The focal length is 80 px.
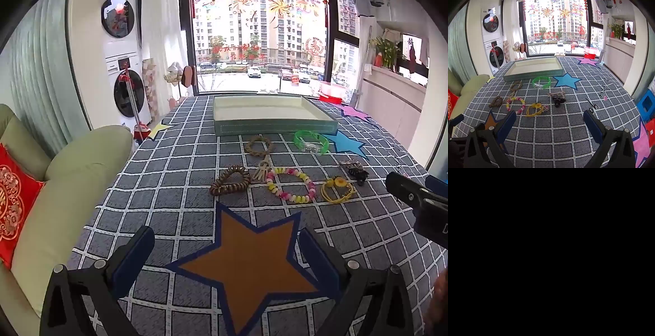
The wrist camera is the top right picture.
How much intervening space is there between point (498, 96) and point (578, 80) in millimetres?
330

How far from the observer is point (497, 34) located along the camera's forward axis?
3.925 ft

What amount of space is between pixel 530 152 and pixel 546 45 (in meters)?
2.25

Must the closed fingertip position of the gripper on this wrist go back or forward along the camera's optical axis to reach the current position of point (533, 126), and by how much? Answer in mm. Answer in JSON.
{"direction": "forward", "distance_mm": 49}

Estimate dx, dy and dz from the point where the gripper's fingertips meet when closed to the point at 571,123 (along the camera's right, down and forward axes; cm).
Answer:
(5.5, 5.3, 5.1)

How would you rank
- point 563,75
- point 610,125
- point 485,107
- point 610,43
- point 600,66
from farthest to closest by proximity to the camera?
point 610,43, point 600,66, point 563,75, point 485,107, point 610,125

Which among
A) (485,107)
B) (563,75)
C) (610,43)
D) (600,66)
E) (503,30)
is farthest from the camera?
(503,30)

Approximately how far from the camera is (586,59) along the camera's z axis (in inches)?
22.17

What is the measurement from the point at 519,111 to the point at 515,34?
2.19 meters

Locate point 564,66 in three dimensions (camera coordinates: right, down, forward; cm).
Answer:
(8.5, -12.4, 44.5)

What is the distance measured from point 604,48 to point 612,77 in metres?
1.95

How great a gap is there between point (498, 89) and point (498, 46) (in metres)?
1.71

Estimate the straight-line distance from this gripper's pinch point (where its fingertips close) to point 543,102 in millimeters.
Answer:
116

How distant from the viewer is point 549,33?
1.73m

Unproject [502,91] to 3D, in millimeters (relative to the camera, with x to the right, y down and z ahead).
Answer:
(-199, 16, 294)

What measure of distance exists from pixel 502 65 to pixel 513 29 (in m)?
1.02

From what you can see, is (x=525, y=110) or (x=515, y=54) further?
(x=515, y=54)

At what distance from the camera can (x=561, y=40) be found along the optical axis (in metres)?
1.82

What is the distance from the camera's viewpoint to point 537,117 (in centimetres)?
20.3

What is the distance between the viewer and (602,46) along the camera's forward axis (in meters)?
1.58

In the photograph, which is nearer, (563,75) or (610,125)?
(610,125)

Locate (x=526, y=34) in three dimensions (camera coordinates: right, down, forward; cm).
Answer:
(-61.8, -147.0, 175.2)

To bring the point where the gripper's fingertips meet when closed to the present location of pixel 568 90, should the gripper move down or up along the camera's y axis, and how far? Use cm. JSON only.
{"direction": "up", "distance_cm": 2.9}

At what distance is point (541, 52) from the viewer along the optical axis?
2.10 meters

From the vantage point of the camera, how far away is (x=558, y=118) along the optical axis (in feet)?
0.64

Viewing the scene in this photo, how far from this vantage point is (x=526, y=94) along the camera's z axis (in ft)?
0.90

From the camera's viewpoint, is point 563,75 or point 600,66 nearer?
point 563,75
